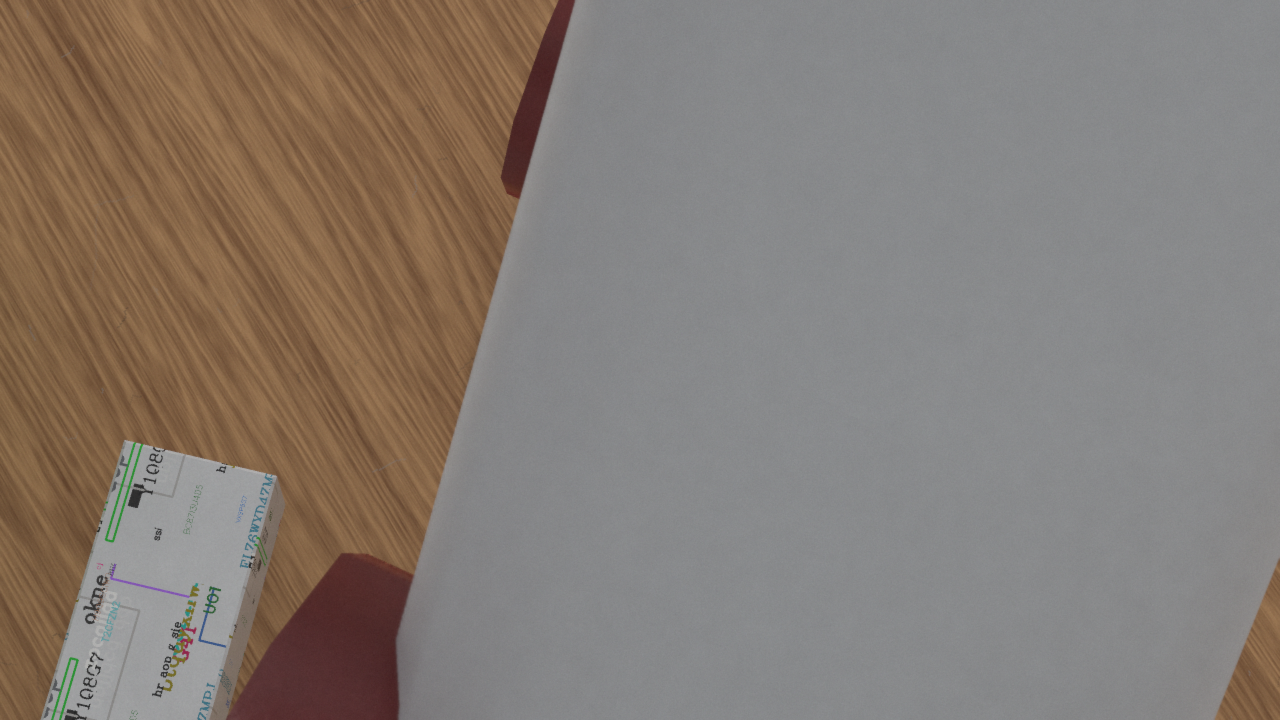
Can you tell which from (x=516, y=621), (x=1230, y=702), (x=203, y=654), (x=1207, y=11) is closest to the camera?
(x=1207, y=11)

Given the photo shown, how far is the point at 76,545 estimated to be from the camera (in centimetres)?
65.6

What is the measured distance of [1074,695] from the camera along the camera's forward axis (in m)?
0.185

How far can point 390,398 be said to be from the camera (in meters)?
0.676

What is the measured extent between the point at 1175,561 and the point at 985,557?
0.056ft

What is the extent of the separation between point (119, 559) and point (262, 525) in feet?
0.128

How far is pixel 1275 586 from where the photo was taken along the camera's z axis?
68.3 centimetres

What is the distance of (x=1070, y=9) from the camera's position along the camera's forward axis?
16.6 cm

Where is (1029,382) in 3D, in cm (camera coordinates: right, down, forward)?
(2.9, 0.2, 17.4)

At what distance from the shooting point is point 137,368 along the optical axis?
2.206 ft

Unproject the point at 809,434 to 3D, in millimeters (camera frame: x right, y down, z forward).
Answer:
(13, 6, 176)

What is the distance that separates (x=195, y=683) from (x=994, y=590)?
0.462m

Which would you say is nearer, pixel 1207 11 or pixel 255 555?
pixel 1207 11

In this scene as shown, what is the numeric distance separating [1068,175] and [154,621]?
0.481 metres

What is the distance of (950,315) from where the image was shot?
0.172m

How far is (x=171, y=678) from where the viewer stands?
0.611m

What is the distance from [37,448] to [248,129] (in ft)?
0.378

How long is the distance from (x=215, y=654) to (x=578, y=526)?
0.444 m

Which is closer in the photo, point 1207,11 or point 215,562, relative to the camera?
point 1207,11

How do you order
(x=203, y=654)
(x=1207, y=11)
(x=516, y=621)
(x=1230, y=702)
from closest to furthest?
1. (x=1207, y=11)
2. (x=516, y=621)
3. (x=203, y=654)
4. (x=1230, y=702)

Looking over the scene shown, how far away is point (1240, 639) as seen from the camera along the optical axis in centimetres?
19.9

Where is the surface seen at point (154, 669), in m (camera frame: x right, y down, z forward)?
(-0.129, 0.082, 0.611)

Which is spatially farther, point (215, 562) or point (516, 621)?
point (215, 562)
